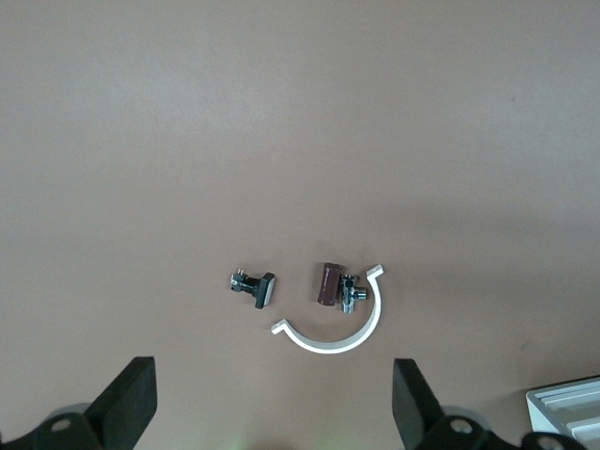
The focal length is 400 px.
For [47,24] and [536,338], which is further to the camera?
[536,338]

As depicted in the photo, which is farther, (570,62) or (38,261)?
(38,261)

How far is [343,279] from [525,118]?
35.0 centimetres

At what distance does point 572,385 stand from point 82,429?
757 millimetres

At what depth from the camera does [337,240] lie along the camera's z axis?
0.62 m

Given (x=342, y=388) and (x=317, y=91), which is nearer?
(x=317, y=91)

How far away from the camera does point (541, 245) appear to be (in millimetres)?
609

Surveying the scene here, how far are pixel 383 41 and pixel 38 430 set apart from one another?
58.2cm

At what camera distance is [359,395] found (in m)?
0.67

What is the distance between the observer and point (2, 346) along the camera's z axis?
26.68 inches

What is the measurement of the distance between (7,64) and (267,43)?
384 millimetres

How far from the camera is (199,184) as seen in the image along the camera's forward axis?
0.61 metres

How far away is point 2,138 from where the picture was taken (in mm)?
609

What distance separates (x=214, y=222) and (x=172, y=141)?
0.447ft

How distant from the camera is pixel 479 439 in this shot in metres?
0.10

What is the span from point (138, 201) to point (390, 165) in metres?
0.39

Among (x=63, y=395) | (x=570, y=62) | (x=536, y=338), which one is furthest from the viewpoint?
(x=63, y=395)

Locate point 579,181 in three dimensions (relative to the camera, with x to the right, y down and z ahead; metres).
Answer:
(0.410, -0.064, 0.587)

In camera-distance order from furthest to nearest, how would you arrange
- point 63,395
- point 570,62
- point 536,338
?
point 63,395 → point 536,338 → point 570,62

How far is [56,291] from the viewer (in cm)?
65.4

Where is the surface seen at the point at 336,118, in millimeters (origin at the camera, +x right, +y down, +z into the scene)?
(52, -153, 584)

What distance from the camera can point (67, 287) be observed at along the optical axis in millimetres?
652

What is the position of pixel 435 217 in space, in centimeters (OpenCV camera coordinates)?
(20.3, -1.1, 60.7)
